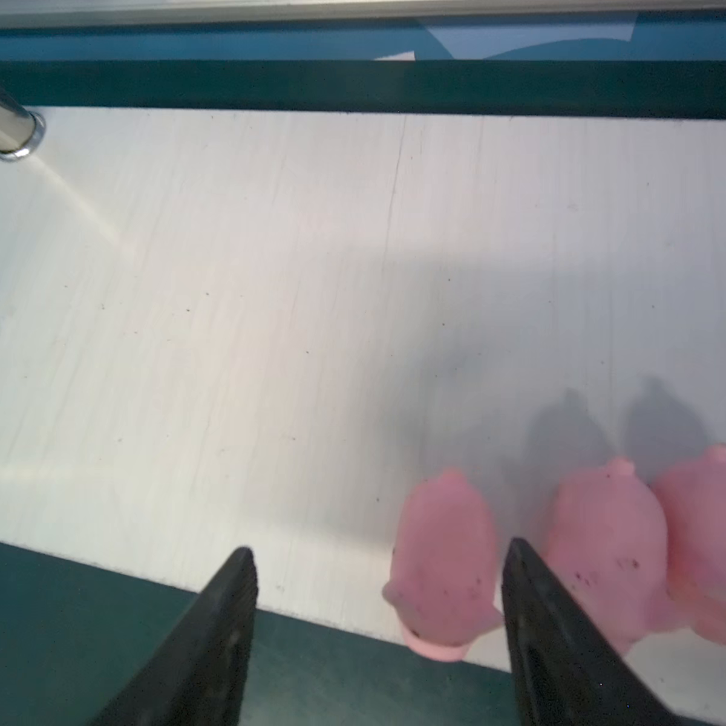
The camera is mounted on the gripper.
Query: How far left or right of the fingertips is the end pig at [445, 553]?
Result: Best guess: 23 millimetres to the right.
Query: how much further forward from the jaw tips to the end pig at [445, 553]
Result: Still 15 millimetres.
